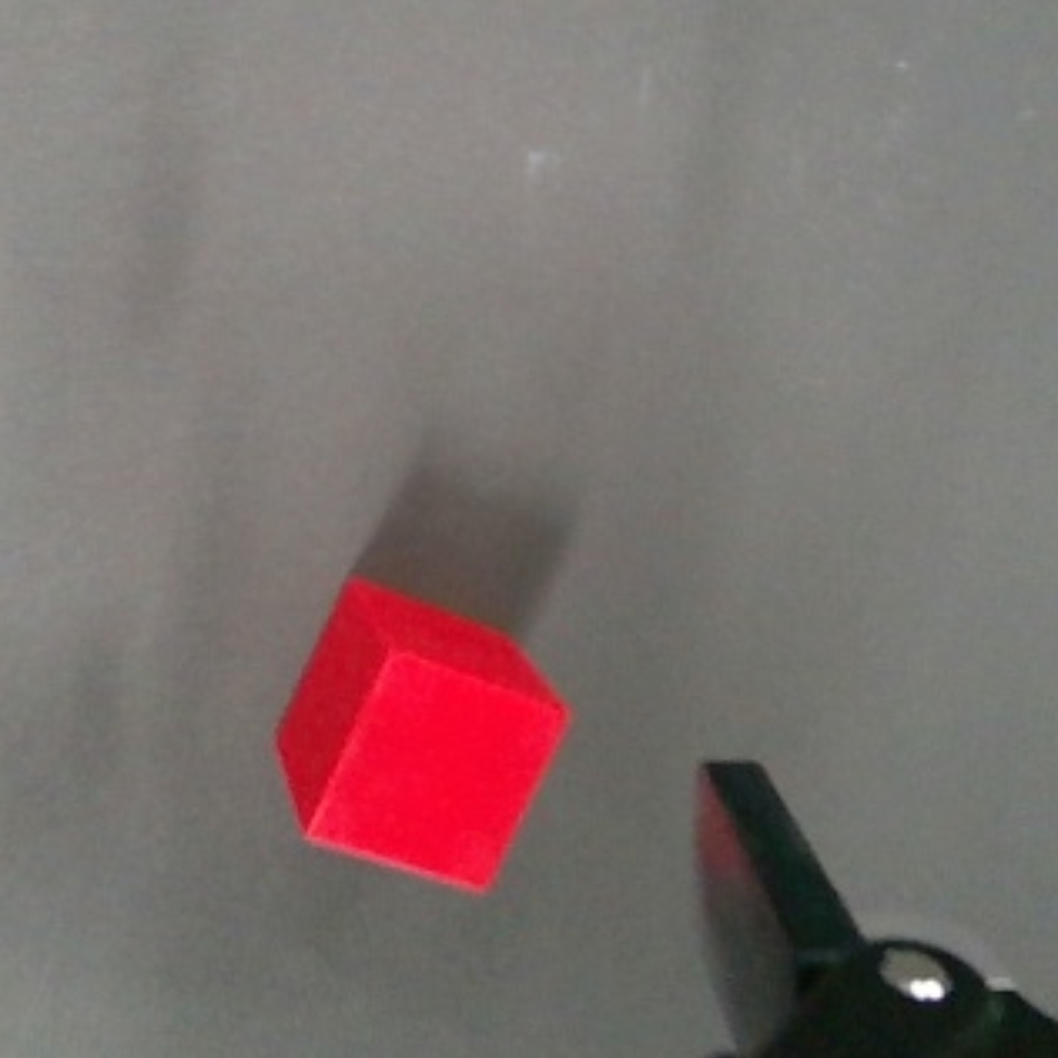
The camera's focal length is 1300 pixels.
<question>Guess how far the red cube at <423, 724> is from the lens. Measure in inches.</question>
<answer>8.1 inches</answer>
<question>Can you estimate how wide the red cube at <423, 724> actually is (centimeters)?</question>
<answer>4.7 centimeters</answer>
